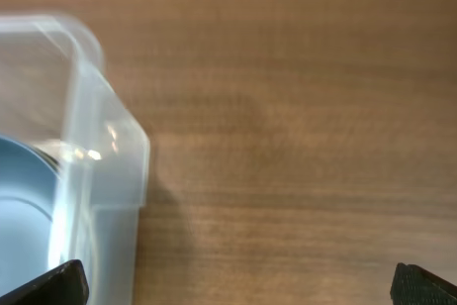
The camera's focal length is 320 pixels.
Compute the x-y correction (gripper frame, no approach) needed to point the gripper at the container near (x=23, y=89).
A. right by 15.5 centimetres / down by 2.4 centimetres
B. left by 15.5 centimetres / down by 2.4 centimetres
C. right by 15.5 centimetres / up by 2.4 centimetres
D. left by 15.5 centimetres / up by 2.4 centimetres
D.
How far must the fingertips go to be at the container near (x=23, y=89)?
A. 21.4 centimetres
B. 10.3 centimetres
A.
